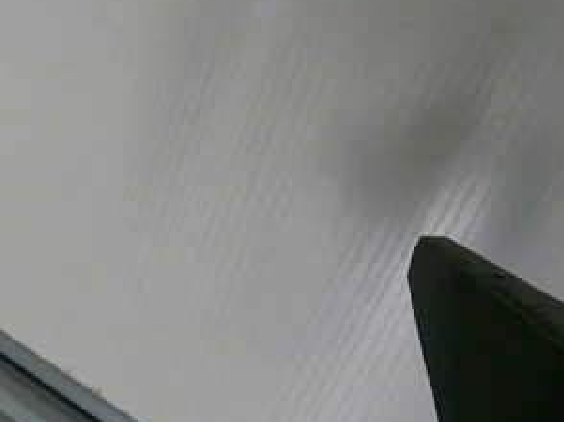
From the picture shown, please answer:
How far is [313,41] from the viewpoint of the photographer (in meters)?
0.31

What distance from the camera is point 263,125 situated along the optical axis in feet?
1.05

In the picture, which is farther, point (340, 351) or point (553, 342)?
point (340, 351)

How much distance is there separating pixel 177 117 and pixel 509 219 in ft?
0.48

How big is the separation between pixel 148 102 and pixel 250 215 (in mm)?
72

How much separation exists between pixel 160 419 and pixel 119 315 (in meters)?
0.05

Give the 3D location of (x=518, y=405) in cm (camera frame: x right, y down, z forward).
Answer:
(3.3, 2.8, 10.7)

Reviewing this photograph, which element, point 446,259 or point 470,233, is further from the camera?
point 470,233

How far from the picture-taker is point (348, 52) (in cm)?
30.5

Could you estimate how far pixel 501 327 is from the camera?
11.4 cm

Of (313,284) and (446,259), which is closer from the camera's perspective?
(446,259)

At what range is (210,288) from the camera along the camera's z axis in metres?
0.33

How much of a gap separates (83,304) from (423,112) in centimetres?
18.3

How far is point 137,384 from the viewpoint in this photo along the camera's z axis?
0.35m

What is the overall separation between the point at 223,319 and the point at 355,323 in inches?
2.37

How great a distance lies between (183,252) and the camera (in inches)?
13.23

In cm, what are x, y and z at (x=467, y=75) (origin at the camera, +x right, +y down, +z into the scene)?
(6.9, -5.1, 29.0)

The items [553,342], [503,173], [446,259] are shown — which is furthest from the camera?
[503,173]

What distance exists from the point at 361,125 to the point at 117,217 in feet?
0.41

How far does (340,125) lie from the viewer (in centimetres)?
30.8

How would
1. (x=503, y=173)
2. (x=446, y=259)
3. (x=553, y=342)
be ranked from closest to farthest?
(x=553, y=342) → (x=446, y=259) → (x=503, y=173)

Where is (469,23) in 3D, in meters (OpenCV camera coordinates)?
(0.070, -0.070, 0.289)

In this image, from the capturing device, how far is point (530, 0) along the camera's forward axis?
11.08 inches
